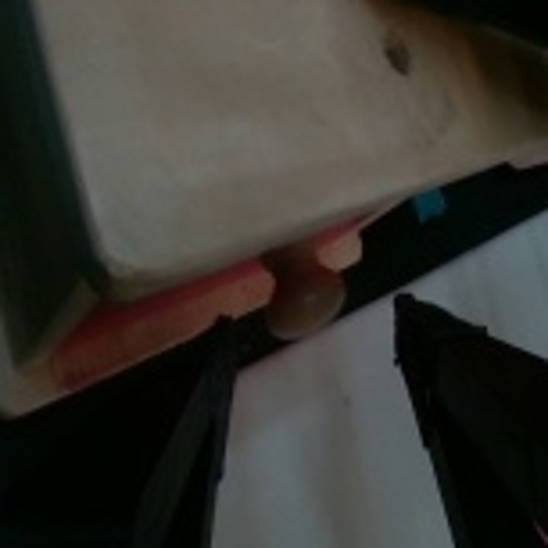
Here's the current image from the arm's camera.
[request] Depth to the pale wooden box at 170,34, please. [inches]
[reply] Somewhere near 4.2 in.
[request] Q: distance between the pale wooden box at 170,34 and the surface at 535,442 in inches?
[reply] Roughly 3.2 in in a straight line.
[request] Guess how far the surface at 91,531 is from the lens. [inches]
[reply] I'd estimate 2.9 in.
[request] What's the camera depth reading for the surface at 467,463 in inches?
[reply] 4.6 in from the camera.
